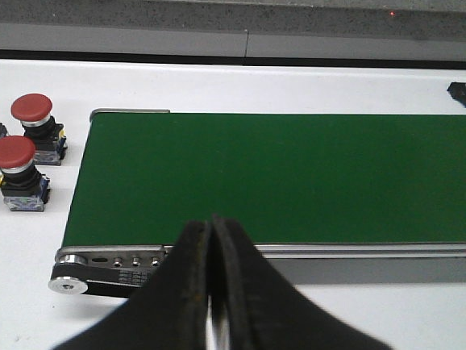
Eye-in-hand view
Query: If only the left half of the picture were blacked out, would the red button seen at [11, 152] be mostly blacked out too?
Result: yes
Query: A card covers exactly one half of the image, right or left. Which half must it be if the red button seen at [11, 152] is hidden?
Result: left
